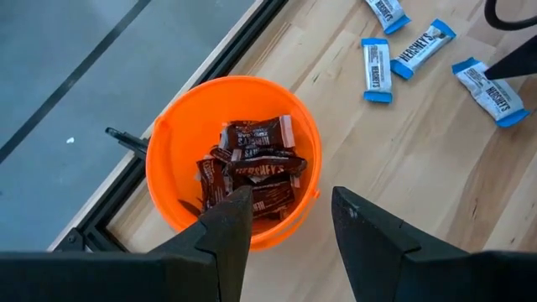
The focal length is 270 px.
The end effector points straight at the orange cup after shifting 51 millimetres to the left and 14 millimetres up.
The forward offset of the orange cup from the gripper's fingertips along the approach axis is 169 millimetres.
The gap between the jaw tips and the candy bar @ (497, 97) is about 328 millimetres.
